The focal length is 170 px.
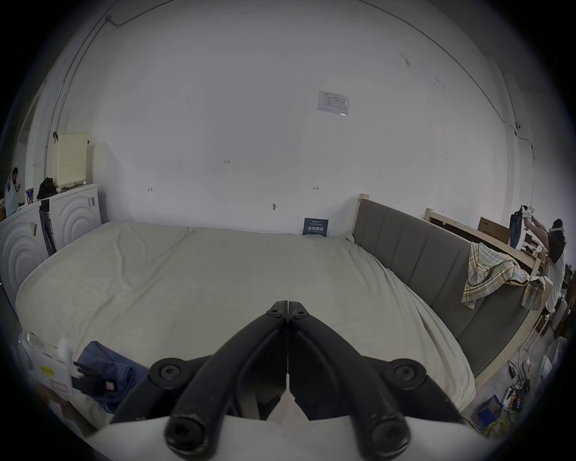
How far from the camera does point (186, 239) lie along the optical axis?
0.860 meters

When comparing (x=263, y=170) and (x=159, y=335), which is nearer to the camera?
(x=159, y=335)

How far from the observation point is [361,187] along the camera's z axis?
3.831 feet

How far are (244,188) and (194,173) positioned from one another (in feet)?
1.259

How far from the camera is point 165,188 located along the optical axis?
1023 mm

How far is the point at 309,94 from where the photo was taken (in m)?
0.920

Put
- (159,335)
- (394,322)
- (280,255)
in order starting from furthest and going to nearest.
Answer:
(280,255) → (394,322) → (159,335)

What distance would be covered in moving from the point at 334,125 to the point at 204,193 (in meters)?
1.021

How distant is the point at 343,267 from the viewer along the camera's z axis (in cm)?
75.7

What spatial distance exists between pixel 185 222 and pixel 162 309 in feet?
2.867

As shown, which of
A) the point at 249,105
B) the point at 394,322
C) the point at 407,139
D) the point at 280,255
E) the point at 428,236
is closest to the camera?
the point at 394,322

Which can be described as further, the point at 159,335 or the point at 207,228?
the point at 207,228

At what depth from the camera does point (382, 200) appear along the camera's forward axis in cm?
121.5

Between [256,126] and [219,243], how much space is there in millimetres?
778

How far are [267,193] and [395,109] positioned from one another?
4.152 feet

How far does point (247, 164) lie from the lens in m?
1.047

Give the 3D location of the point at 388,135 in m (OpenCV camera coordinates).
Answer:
(0.792, -0.750, 1.047)

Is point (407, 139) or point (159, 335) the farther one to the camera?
point (407, 139)

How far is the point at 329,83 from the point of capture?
89.4cm

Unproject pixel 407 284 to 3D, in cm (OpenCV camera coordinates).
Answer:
(49.6, 22.1, 57.4)

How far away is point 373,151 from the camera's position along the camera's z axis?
1.086 metres

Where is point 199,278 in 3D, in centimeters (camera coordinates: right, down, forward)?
(-33.7, 17.9, 57.4)

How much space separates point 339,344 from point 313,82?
1373mm
